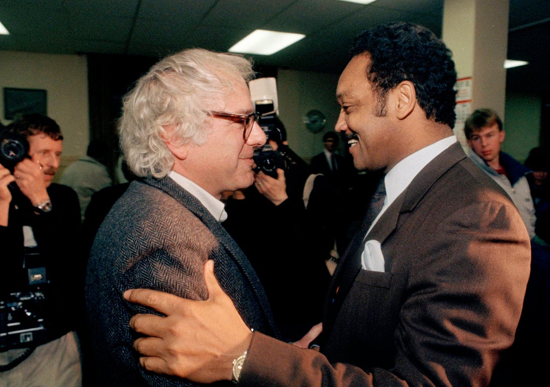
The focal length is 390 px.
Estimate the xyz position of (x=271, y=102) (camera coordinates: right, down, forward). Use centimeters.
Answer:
(-2, -52, 222)

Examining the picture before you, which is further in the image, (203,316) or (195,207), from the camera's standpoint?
(195,207)

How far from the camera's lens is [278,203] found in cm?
202

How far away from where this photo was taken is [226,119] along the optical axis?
1168mm

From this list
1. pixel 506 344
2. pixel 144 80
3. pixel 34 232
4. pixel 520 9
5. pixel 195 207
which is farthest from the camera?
pixel 520 9

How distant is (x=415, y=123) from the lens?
103 cm

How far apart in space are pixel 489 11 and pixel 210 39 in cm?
343

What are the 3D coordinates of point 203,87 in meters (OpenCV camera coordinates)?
(-0.20, -0.30, 1.12)

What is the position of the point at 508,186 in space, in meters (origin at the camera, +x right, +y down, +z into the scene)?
(1.80, -0.06, 2.94)

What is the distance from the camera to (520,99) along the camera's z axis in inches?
401

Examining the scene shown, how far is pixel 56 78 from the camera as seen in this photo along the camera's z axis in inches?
256

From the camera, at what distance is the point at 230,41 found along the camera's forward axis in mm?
5582

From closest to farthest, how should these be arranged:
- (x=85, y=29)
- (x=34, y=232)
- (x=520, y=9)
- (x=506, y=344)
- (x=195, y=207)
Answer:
(x=506, y=344) → (x=195, y=207) → (x=34, y=232) → (x=520, y=9) → (x=85, y=29)

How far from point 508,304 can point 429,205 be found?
256 mm

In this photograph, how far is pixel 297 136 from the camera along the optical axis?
7.91 metres

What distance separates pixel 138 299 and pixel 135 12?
446cm

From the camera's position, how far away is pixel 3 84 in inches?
247

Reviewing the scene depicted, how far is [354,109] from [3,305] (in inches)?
55.2

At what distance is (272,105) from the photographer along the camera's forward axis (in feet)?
7.25

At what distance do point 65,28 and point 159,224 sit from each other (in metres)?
5.34

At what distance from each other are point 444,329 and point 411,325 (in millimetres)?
66

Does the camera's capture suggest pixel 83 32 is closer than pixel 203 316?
No
